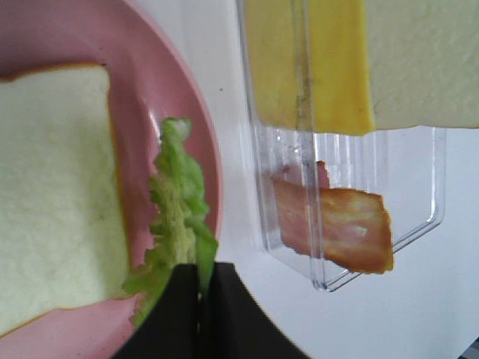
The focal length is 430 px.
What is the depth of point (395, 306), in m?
0.400
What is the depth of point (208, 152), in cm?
20.4
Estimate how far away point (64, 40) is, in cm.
17.8
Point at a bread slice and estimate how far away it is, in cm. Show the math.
Position in the image: (25, 240)
Endpoints: (1, 80), (28, 321)
Size in the image = sqrt((28 - 1)**2 + (321 - 80)**2) = 243 px
True size ~ 9.5 cm
Depth = focal length * true size / size in the image = 430 * 9.5 / 243 = 16.8 cm
